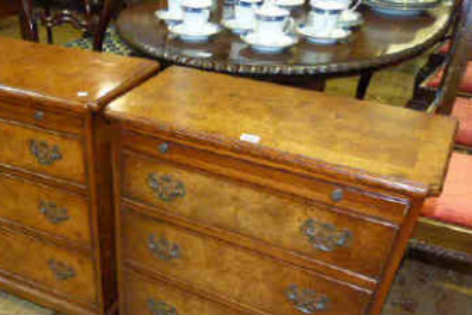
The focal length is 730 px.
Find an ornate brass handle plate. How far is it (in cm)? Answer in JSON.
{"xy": [325, 235], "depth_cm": 121.0}
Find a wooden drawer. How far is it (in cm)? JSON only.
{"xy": [276, 176], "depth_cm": 119.6}
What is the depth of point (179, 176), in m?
1.301
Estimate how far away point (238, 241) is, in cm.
130.7
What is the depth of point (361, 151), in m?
1.164
